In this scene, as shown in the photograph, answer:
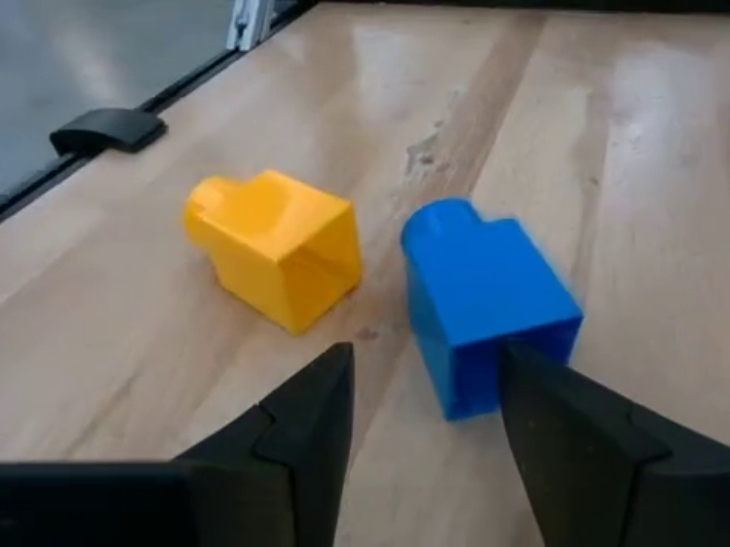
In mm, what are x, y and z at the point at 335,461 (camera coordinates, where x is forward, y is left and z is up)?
(83, 5, -32)

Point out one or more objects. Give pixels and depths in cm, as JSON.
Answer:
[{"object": "blue brick", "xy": [485, 312], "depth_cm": 11.0}, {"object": "yellow brick", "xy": [276, 246], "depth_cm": 13.5}]

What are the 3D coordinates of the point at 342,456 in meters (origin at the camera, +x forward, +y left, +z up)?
(0.089, 0.004, -0.033)

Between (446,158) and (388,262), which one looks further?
(446,158)

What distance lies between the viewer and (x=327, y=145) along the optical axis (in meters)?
0.234

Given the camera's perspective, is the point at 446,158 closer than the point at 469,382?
No

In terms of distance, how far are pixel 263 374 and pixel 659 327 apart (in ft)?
0.378

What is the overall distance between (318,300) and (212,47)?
309 millimetres

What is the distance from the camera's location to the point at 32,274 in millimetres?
185

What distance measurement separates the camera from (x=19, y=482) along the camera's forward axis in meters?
0.035

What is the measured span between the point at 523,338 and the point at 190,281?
0.117m

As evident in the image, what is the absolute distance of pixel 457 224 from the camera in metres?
0.134

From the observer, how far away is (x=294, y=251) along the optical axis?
0.135 meters

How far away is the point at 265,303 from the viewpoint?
0.497 ft

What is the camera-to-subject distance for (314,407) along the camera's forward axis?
7.2 centimetres

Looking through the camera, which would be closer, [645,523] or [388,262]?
[645,523]

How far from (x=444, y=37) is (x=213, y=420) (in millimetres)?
287

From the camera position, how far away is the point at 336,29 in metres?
0.353
